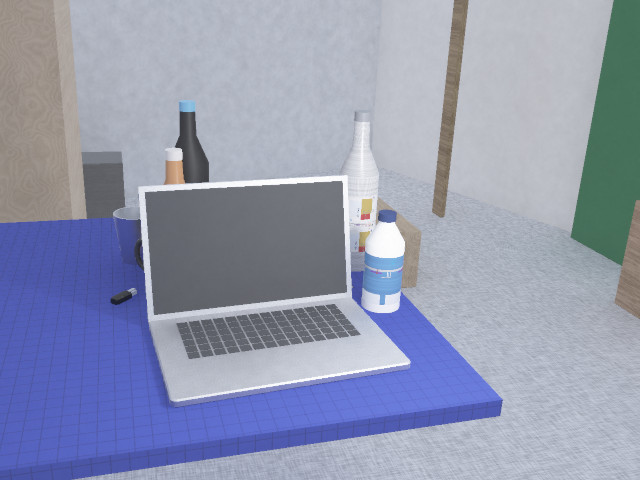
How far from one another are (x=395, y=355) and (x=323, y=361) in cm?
10.8

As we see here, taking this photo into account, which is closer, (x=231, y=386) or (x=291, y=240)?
(x=231, y=386)

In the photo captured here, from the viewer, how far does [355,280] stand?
127.0 cm

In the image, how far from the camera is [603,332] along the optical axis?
9.076 ft

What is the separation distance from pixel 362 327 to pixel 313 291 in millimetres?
121

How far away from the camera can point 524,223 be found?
13.305 feet

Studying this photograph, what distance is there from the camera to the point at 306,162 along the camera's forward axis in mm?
4916

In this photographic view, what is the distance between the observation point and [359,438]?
6.708ft

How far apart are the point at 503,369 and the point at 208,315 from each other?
1648mm

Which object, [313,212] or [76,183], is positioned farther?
[76,183]

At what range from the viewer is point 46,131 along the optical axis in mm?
2037

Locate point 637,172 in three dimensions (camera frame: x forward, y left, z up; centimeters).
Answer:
(332.1, -155.0, 32.9)

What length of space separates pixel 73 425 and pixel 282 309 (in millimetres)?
392

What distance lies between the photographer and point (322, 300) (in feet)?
3.787

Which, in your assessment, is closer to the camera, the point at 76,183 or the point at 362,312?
the point at 362,312

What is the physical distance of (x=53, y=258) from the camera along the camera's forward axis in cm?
130.7

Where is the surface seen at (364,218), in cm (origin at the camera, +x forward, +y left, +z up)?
(127.5, -8.3, 4.0)
